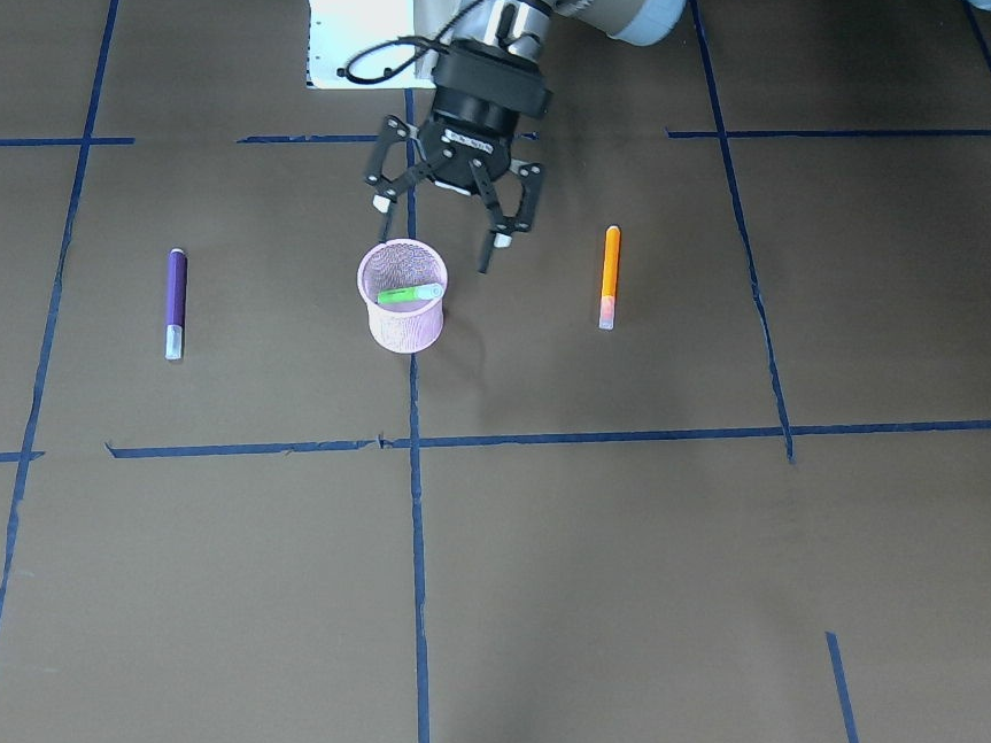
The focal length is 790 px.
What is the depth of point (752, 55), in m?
1.074
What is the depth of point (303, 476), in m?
0.815
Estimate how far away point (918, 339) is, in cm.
91.4
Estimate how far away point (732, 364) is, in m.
0.885
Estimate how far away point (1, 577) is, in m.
0.759
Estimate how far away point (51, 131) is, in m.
0.970
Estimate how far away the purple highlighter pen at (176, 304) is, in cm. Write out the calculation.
Endpoints: (176, 248), (176, 361)
True size ≈ 13.3 cm
Size in pixels = 361 - 248 = 113 px
Distance from the camera = focal length * true size / size in pixels = 790 * 13.3 / 113 = 93.0 cm
